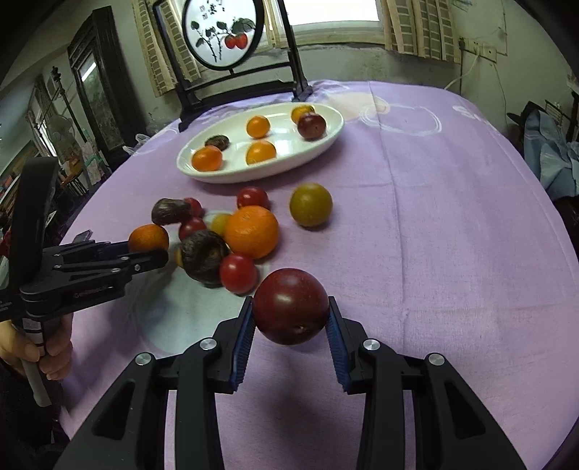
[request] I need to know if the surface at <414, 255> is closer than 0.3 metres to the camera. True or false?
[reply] True
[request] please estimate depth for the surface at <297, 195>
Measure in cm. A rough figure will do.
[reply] Roughly 19 centimetres from the viewpoint.
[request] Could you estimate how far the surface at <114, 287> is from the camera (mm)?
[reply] Close to 113 millimetres.
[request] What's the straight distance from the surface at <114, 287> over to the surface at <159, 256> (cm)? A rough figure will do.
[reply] Around 7 centimetres.
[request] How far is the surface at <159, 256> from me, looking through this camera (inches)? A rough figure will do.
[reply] The camera is 7 inches from the surface at <159, 256>.
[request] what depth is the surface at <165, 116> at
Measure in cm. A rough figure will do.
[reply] It's 123 centimetres away.
